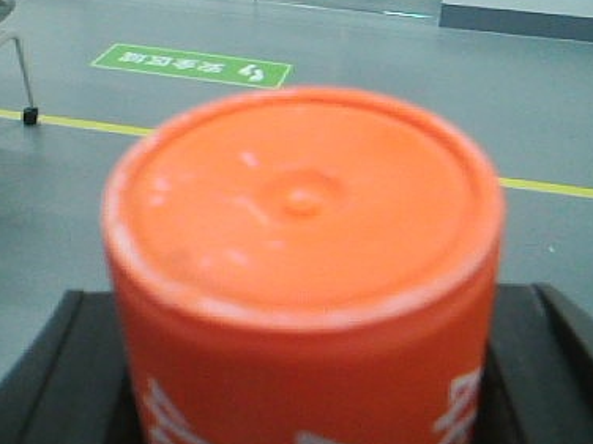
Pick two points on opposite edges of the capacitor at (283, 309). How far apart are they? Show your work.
Real size ≈ 3.9 cm
Edge pixels: (119, 309), (492, 309)
Size in pixels = 492 - 119 = 373 px
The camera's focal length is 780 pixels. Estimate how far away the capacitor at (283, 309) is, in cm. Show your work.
Distance = focal length * real size / size in pixels = 780 * 3.9 / 373 = 8.2 cm
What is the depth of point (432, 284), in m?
0.074
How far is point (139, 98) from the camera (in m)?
2.735
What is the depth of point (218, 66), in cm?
305.0
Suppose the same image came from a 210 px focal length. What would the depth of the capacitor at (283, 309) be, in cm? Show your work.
Distance = focal length * real size / size in pixels = 210 * 3.9 / 373 = 2.2 cm
